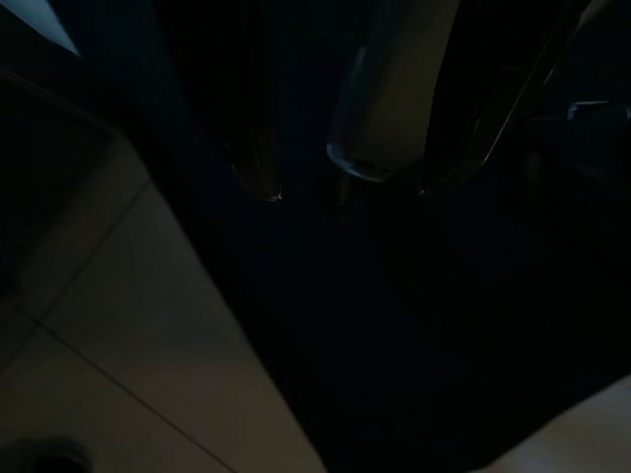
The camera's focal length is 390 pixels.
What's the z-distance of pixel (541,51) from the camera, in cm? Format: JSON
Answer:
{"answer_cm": 6.1}
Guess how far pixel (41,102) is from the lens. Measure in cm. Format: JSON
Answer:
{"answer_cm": 51.3}
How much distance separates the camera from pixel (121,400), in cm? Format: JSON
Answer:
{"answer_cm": 71.7}
